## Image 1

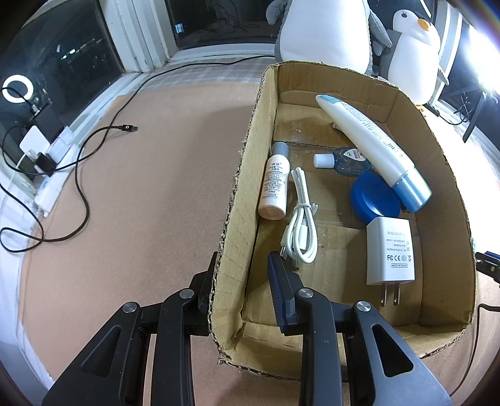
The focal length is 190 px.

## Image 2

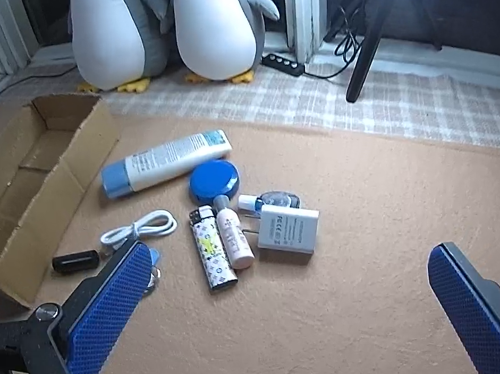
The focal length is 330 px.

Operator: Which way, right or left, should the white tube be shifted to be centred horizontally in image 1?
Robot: Left.
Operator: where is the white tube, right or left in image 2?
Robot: Left.
